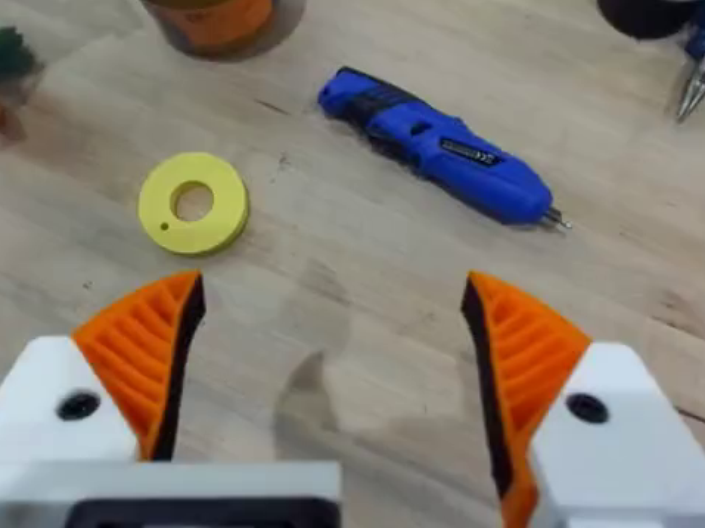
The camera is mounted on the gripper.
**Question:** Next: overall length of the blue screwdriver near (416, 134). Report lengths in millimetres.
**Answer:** Along its longest axis, the blue screwdriver near (416, 134) measures 234 mm.

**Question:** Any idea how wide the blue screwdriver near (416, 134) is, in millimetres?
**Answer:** To grasp the blue screwdriver near (416, 134), the gripper must open about 50 mm.

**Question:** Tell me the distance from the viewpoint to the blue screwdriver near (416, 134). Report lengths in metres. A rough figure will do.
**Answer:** The camera sees the blue screwdriver near (416, 134) at a depth of 0.43 m.

